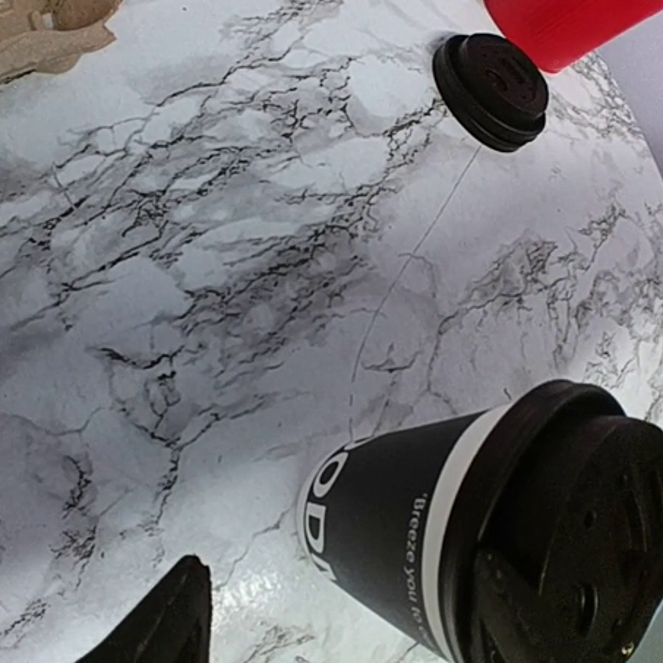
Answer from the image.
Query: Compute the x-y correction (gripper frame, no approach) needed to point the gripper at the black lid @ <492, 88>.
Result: right by 9.6 centimetres, up by 10.5 centimetres
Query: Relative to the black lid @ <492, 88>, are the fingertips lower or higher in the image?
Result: lower
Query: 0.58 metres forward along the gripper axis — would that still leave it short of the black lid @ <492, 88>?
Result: nope
